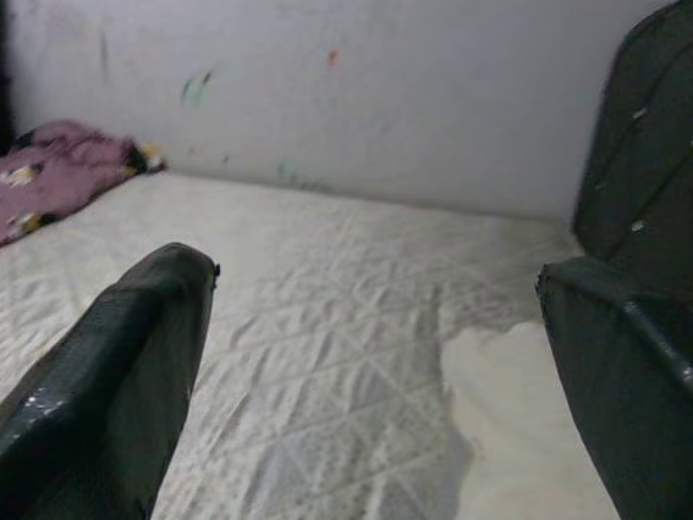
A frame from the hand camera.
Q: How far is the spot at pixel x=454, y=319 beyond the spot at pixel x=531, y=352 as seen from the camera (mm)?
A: 306 mm
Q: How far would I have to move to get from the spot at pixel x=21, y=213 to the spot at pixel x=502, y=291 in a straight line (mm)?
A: 1124 mm
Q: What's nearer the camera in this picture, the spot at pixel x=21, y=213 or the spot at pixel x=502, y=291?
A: The spot at pixel x=502, y=291
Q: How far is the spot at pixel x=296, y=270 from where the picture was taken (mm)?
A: 1041 mm
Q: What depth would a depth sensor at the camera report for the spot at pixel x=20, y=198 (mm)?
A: 1242 mm
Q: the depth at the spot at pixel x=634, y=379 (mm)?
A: 72 mm
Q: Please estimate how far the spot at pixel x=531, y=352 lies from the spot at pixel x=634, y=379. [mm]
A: 569 mm
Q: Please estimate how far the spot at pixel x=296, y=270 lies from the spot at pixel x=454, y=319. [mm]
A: 340 mm
